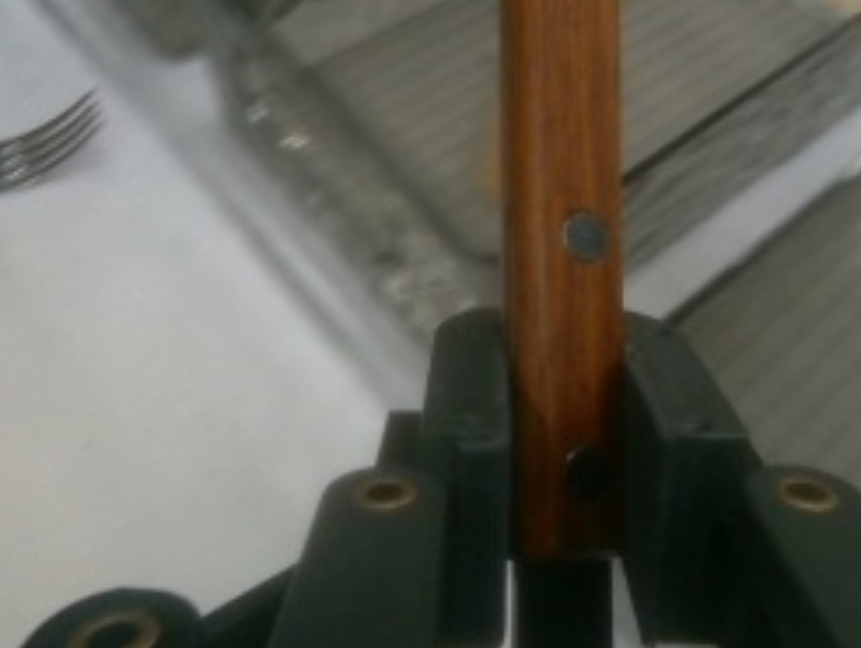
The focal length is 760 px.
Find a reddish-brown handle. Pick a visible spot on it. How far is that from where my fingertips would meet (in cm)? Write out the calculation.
Where the fingertips would meet: pixel (545, 364), depth ≈ 11.2 cm
Reddish-brown handle: pixel (554, 488), depth ≈ 7.6 cm
Forward = object depth - fingertip depth = 7.6 - 11.2 = -3.6 cm
Right of the fingertips ≈ -0.2 cm
Down from the fingertips ≈ 1.0 cm
Total distance = sqrt(forward^2 + right^2 + down^2) = sqrt((-3.6)^2 + (-0.2)^2 + 1.0^2) = 3.7 cm
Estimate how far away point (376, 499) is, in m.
0.065
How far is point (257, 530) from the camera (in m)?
0.218
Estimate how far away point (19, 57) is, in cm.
29.5
